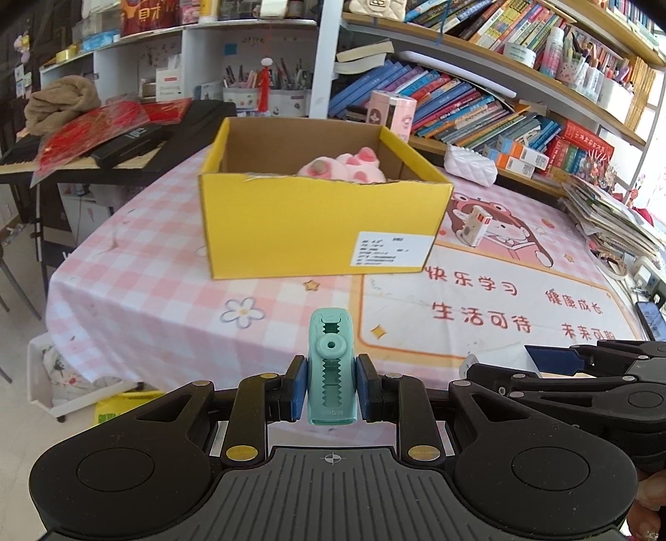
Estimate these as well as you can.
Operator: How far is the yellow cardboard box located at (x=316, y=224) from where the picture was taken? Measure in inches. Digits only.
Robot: 11.0
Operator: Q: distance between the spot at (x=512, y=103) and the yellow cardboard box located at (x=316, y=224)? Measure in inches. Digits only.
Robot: 30.2
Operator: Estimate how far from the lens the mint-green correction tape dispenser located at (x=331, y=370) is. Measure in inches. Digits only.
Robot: 5.3
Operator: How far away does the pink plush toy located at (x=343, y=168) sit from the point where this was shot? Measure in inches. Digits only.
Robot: 12.3
